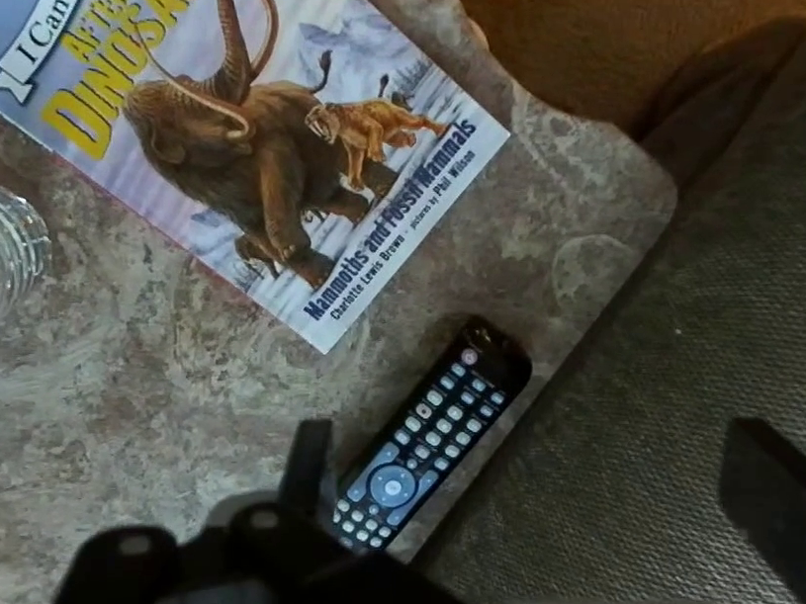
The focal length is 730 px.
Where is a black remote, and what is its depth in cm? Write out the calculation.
Pixel: (473, 383)
Edge pixels: (395, 415), (457, 464)
Size in pixels = √((457 − 395)² + (464 − 415)²) = 79 px
Physical size ≈ 4.6 cm
Depth = focal length × physical size ÷ size in pixels = 730 × 4.6 ÷ 79 = 42.5 cm
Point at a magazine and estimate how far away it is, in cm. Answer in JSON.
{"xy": [248, 106], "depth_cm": 36.1}
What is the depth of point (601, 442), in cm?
36.3
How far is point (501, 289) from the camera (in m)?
0.40
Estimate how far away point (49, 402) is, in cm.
40.4
